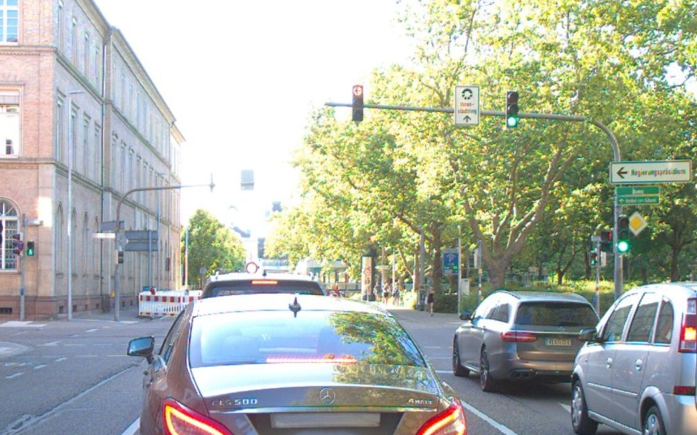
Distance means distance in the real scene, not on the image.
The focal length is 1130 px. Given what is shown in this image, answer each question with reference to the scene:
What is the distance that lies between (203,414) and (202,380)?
0.64ft

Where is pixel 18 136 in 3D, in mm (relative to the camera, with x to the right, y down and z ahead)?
(-12949, -3023, 44175)

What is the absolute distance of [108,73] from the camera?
186 ft

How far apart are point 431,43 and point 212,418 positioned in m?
46.4

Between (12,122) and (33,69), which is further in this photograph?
(12,122)

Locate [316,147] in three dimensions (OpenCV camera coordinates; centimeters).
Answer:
(-200, -409, 7043)

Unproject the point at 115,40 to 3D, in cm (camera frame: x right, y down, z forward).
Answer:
(-1186, -856, 5766)

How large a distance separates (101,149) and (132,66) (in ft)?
31.9

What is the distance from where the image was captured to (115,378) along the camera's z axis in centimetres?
1849

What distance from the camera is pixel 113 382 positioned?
58.3ft

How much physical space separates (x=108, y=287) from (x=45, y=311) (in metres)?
12.6

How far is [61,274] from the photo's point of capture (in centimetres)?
4554

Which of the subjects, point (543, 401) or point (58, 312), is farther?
point (58, 312)

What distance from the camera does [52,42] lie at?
4414 cm

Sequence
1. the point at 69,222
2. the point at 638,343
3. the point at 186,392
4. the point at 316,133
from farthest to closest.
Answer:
the point at 316,133 → the point at 69,222 → the point at 638,343 → the point at 186,392

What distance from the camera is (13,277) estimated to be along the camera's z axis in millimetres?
43628

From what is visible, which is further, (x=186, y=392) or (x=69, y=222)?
(x=69, y=222)

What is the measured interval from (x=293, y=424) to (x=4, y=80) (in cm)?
4097

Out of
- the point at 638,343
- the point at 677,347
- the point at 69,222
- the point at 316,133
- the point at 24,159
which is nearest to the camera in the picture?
the point at 677,347

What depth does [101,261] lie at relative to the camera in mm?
55449

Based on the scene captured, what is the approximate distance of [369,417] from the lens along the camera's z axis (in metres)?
5.68

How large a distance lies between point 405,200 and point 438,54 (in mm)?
16371

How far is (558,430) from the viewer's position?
1223 centimetres
